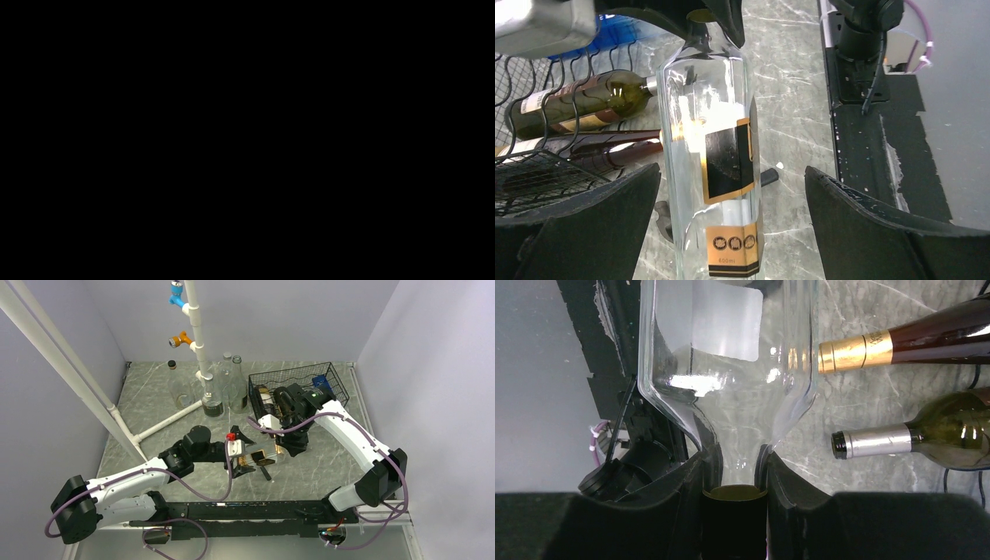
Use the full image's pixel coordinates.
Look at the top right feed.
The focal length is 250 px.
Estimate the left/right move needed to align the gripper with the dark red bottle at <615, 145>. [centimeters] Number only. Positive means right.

-16.1

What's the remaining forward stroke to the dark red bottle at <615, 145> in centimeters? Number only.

12.1

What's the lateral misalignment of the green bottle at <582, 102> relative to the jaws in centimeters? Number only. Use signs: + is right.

-22.1

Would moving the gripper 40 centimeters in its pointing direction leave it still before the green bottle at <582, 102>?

no

